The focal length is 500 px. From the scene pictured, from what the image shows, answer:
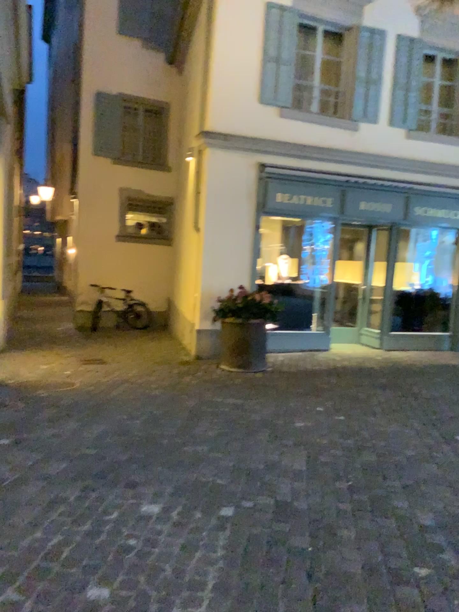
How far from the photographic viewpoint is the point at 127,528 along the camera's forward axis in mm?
2379

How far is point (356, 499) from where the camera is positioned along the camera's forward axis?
2.85 m

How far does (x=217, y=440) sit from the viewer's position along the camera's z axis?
147 inches

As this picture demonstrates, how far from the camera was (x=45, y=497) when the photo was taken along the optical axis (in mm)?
2650

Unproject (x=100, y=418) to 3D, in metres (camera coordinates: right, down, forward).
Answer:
(-1.03, 0.95, 4.04)

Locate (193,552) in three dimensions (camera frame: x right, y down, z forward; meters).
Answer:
(-0.15, 1.11, 2.21)

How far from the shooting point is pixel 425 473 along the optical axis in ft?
10.9

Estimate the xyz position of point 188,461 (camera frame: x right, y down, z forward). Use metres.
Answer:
(-0.26, 1.05, 3.28)

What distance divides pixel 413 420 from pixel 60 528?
128 inches

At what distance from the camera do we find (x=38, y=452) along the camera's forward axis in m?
3.27

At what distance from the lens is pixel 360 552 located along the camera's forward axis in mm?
2301

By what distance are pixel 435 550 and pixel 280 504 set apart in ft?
2.58

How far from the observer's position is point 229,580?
6.63ft

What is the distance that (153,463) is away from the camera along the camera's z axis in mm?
3205
